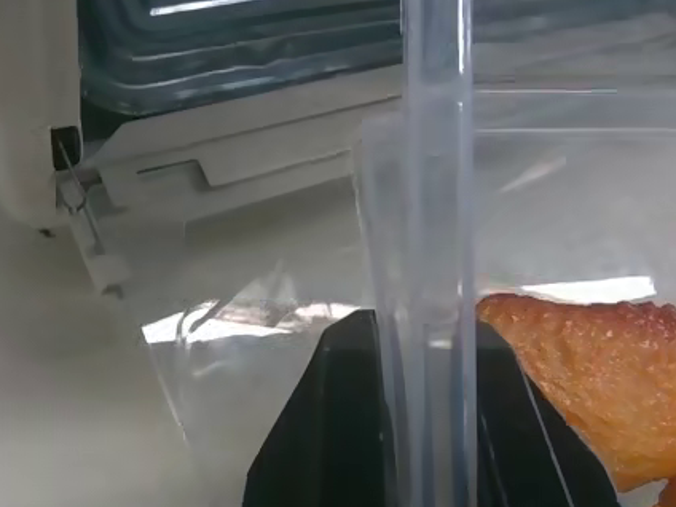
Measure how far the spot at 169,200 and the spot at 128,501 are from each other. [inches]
The distance from the spot at 169,200 to the spot at 128,501 is 2.9 inches.

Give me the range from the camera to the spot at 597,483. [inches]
Seen from the camera, the spot at 597,483 lies at a depth of 2.5 inches.

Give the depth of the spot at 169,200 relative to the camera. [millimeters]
From the lens, the spot at 169,200 is about 165 millimeters away.

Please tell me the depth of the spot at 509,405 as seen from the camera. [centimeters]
The spot at 509,405 appears at a camera distance of 7.0 centimeters.

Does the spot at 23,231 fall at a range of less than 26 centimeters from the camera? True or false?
True.

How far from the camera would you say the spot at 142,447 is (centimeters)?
Seen from the camera, the spot at 142,447 lies at a depth of 15.3 centimeters.

